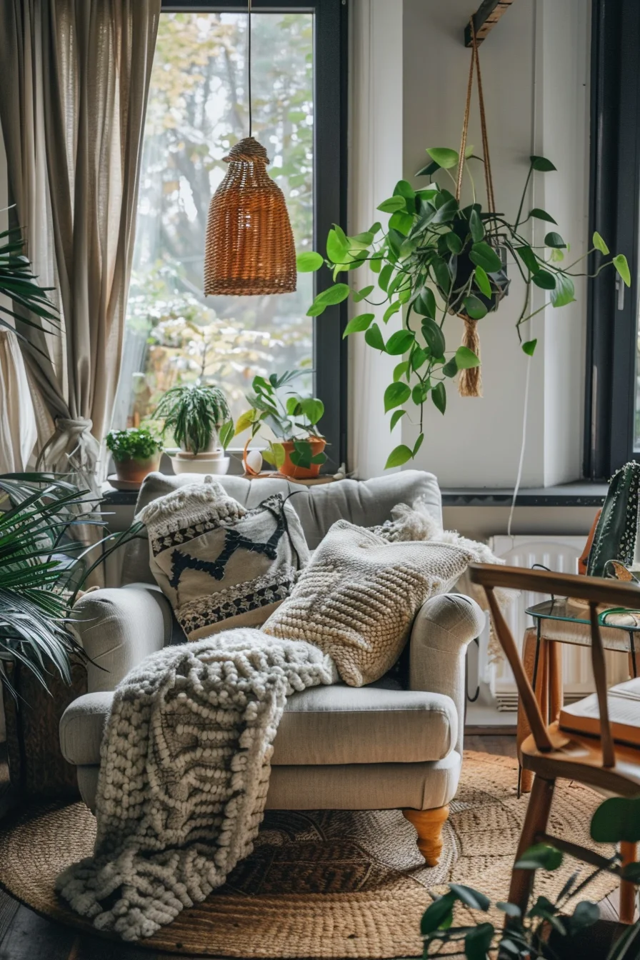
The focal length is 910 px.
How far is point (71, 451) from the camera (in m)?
3.00
